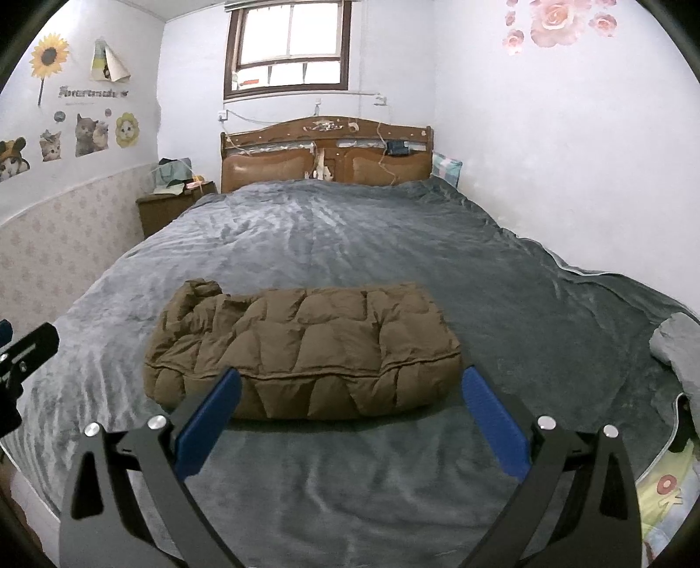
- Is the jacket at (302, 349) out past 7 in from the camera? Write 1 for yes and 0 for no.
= 1
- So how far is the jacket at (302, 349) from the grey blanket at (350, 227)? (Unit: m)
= 0.877
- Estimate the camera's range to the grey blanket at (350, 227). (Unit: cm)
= 116.2
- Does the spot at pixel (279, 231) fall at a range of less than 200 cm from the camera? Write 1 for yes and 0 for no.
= 1
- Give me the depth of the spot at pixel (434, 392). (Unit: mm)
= 361
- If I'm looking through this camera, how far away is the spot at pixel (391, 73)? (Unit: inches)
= 68.6
